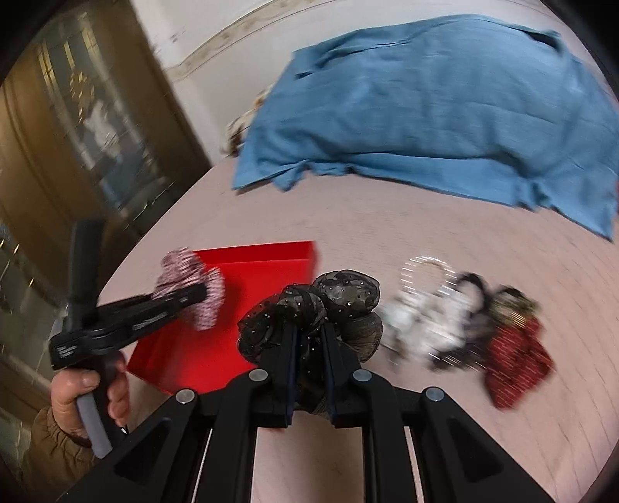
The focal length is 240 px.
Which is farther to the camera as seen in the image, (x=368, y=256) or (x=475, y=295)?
(x=368, y=256)

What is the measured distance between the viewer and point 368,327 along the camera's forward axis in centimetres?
13.4

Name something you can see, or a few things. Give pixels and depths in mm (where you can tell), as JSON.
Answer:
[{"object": "red dotted scrunchie", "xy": [515, 356]}, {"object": "tray", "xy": [263, 271], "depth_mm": 344}, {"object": "black sheer scrunchie", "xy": [317, 306], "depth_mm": 123}, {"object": "pearl bracelet", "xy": [426, 271]}, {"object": "white scrunchie", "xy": [422, 317]}]

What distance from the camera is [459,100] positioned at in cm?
27.3

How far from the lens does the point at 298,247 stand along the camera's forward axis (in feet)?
1.072

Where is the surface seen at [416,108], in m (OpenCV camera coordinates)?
(0.204, -0.292, 0.328)

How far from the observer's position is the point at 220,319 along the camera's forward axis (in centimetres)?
30.4

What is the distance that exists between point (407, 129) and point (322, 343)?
436mm

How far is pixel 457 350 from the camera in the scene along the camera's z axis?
0.166 meters

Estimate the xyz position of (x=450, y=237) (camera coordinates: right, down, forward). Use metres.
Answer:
(0.205, -0.042, 0.289)

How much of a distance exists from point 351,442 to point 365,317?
13.3 centimetres

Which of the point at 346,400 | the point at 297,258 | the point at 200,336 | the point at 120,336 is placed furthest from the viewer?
the point at 297,258

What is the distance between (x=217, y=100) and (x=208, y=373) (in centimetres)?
116.4

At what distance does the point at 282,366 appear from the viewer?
83mm

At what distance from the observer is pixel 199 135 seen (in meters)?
1.004

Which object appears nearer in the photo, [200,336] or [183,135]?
[200,336]

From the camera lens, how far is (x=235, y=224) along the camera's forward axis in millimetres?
467

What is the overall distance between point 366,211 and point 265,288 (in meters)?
0.207
